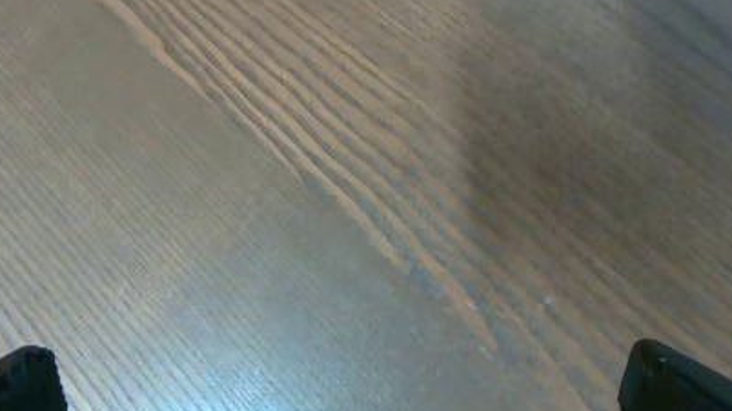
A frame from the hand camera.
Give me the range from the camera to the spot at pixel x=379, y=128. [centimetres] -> 33.6 cm.
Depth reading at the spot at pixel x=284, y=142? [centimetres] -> 33.8 cm.
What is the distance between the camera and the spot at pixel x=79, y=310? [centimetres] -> 32.7 cm.
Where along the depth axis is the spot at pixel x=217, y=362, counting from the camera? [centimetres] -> 31.7 cm.
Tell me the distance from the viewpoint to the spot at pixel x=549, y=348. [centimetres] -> 30.8 cm.
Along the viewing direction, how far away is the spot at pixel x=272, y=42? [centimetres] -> 35.1 cm.
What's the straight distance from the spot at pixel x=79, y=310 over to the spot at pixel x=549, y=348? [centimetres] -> 25.4 cm.
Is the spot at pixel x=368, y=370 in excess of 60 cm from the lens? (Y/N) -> N.
